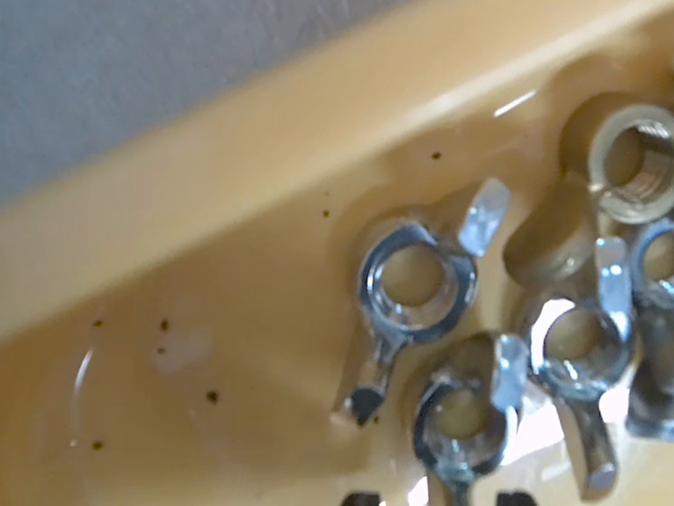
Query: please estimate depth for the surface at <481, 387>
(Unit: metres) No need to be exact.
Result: 0.10 m
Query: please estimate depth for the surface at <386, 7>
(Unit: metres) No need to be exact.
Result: 0.09 m
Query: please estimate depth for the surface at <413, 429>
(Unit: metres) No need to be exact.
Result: 0.10 m
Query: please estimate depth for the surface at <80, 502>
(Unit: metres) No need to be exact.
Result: 0.11 m
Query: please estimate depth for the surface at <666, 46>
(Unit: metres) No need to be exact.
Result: 0.08 m
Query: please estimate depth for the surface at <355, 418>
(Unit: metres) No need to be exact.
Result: 0.10 m
